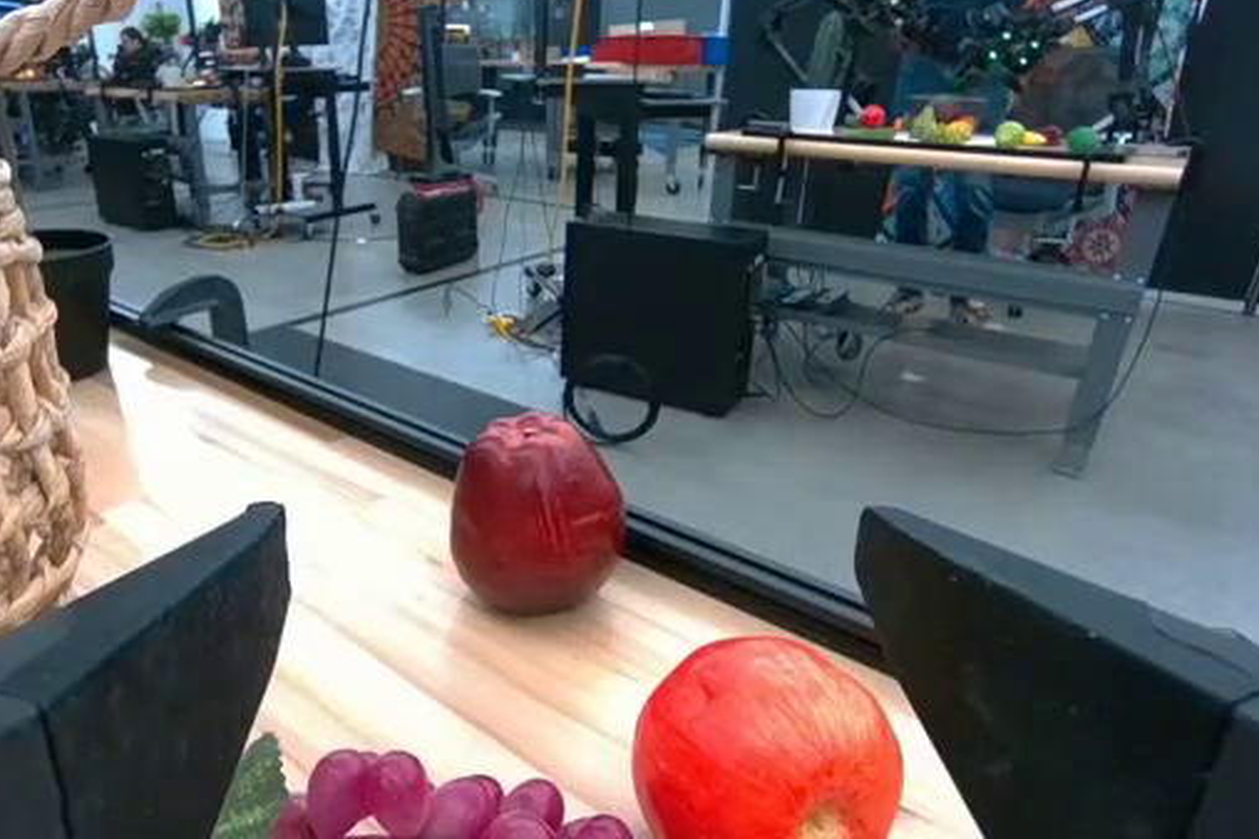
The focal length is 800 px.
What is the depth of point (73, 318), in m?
0.606
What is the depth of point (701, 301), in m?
2.693
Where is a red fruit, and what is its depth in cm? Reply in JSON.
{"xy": [768, 755], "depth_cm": 21.9}
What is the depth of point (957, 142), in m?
2.467
